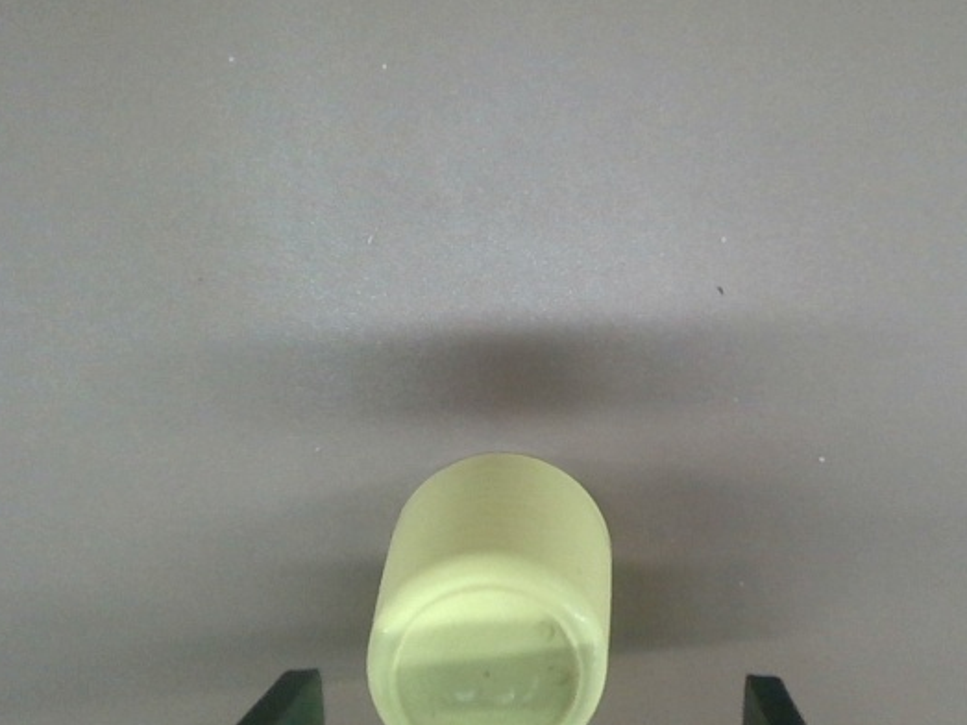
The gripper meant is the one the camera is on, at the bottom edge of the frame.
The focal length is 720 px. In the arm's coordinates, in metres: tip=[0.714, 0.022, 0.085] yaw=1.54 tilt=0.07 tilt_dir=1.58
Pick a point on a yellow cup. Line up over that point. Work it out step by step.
Yellow cup: at (496, 614)
Spot straight below the gripper: (539, 683)
Offset right in the picture ≈ -0.010 m
Offset up in the picture ≈ 0.018 m
Picture right, in the arm's axes = (cos(yaw), sin(yaw)) = (cos(1.54), sin(1.54)) = (0.031, 1.000)
Picture up, in the arm's axes = (-sin(yaw), cos(yaw)) = (-1.000, 0.031)
Move = offset right × picture right + offset up × picture up = -0.010 × (0.031, 1.000) + 0.018 × (-1.000, 0.031) = (-0.018, -0.009) m
New position = tip + move = (0.714, 0.022) + (-0.018, -0.009) = (0.696, 0.013) m
Length of the move = √((-0.018)² + (-0.009)²) = 0.02012 m
Lined up already (within 0.02 m)? 0.02012 ≥ 0.02, so no
